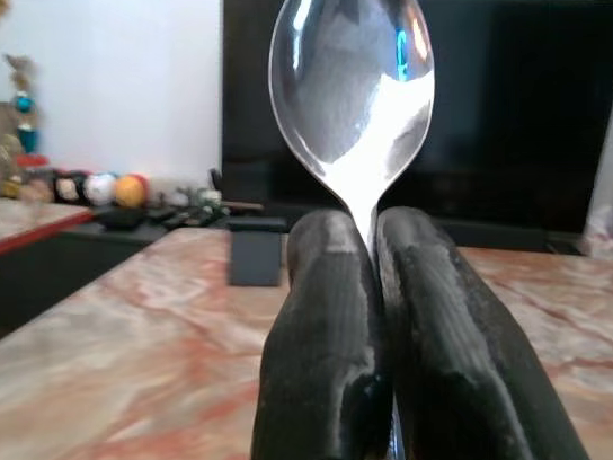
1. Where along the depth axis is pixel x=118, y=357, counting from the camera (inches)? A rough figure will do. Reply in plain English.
In camera coordinates, pixel x=118, y=357 has a depth of 15 in.
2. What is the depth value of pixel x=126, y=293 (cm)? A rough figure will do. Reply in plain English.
From where the picture was taken, pixel x=126, y=293 is about 51 cm away.
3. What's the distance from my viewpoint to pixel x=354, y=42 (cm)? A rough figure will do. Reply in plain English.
The range from the camera to pixel x=354, y=42 is 11 cm.
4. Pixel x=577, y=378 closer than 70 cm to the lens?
yes
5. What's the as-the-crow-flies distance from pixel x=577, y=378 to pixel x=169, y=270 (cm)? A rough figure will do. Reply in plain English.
The real-world distance between pixel x=577, y=378 and pixel x=169, y=270 is approximately 47 cm.
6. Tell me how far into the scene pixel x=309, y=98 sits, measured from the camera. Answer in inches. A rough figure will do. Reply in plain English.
The range from the camera to pixel x=309, y=98 is 4 in.
